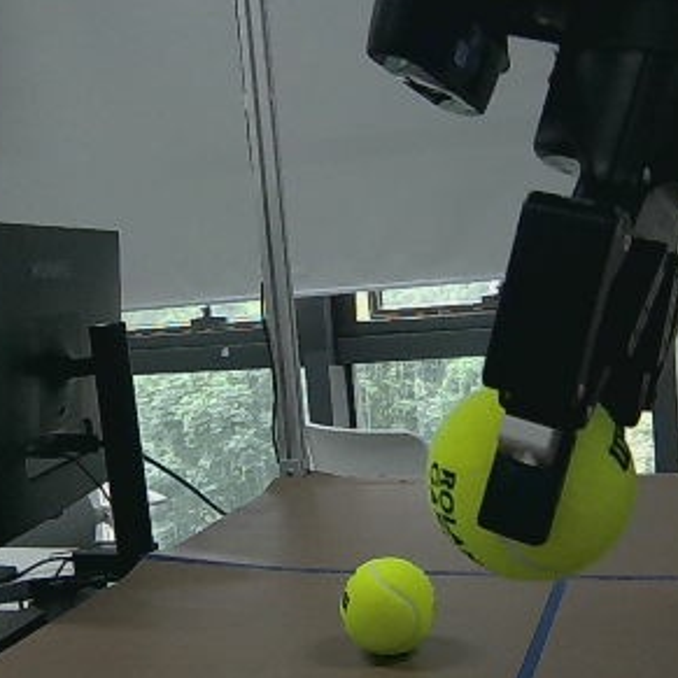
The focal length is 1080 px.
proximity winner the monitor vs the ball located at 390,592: ball
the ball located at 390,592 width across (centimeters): 6.5
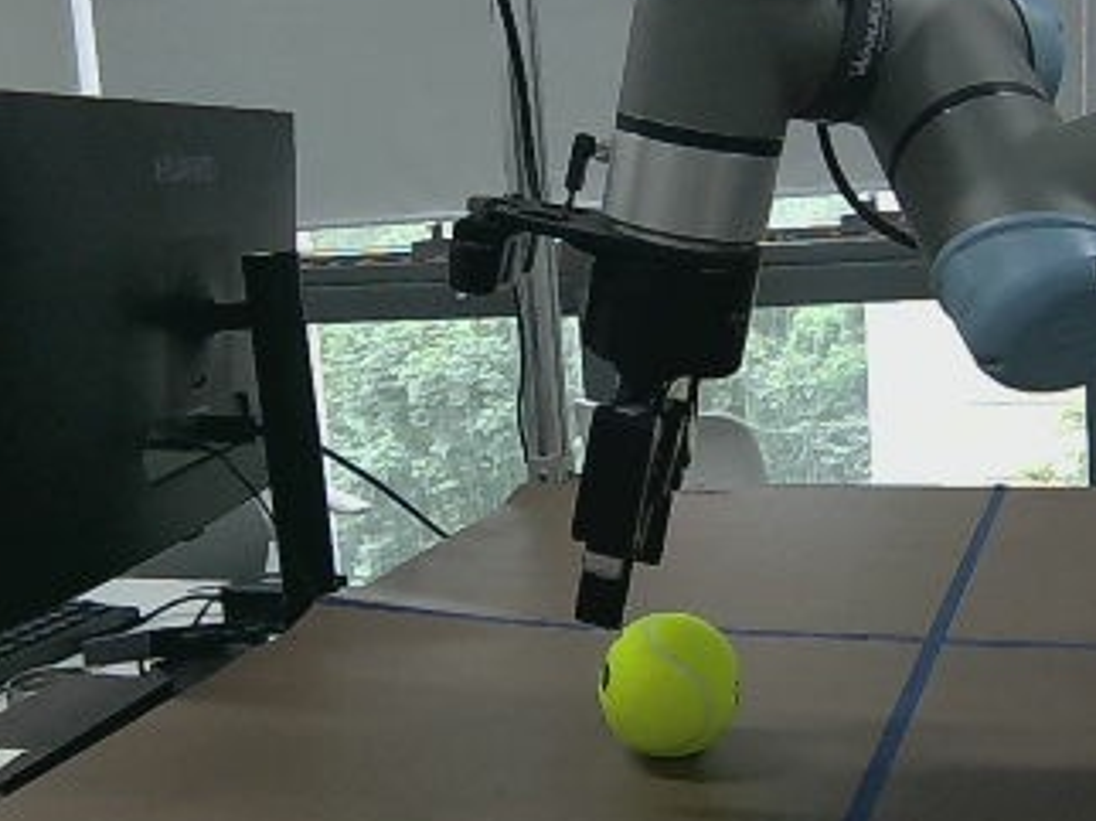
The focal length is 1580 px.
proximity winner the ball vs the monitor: ball
